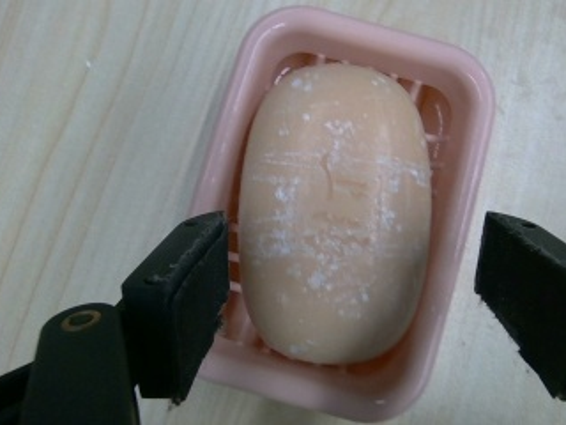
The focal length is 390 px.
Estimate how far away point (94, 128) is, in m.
0.152
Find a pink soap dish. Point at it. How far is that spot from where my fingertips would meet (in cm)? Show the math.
Where the fingertips would meet: pixel (353, 238), depth: about 11.4 cm
Pink soap dish: pixel (299, 38), depth: about 12.8 cm
Ahead = object depth - fingertip depth = 12.8 - 11.4 = 1.4 cm
Right of the fingertips: about -1.6 cm
Down from the fingertips: about -6.6 cm
Distance = sqrt(ahead^2 + right^2 + down^2) = sqrt(1.4^2 + (-1.6)^2 + (-6.6)^2) = 6.9 cm
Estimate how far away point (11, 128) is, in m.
0.152
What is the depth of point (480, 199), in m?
0.152
